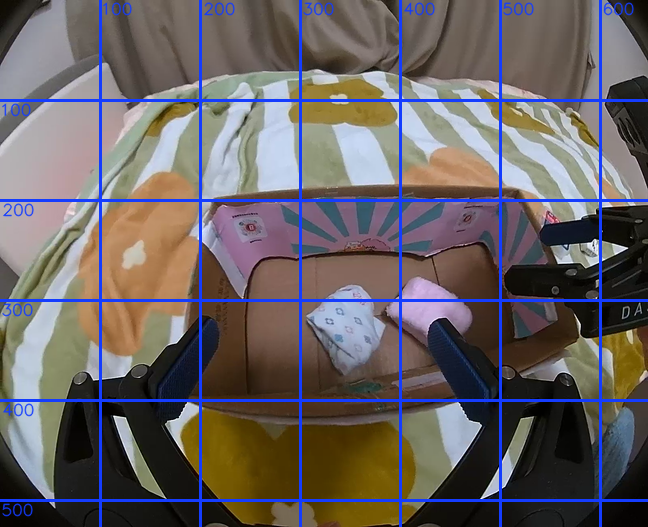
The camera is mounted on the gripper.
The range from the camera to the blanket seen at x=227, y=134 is 16 in.
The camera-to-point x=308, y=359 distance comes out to 9 in.
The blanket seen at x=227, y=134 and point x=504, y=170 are 21 in apart.
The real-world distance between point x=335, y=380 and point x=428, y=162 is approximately 14 in.
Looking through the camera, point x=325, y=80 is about 22 in away.
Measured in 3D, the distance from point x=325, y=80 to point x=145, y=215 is 21 in.
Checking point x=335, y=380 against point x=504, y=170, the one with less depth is point x=335, y=380.
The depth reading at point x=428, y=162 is 15 in.
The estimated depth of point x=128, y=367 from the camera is 9 in.
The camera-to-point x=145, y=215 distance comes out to 13 in.
